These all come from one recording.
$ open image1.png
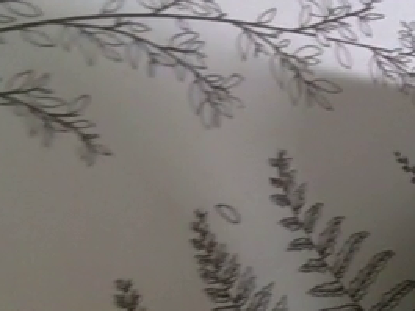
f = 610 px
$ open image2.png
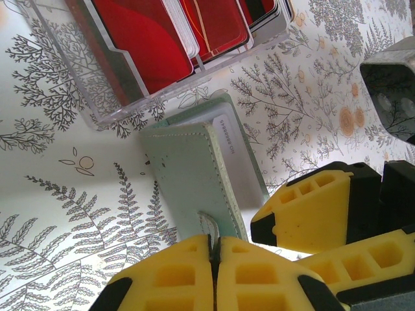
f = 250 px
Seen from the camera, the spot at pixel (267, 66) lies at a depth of 24.0 cm.
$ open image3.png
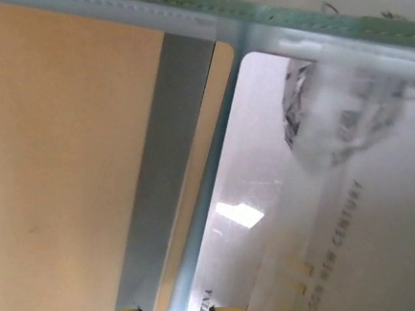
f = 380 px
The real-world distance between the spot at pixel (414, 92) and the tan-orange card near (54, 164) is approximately 8.3 cm.
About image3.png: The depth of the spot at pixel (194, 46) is 10.0 cm.
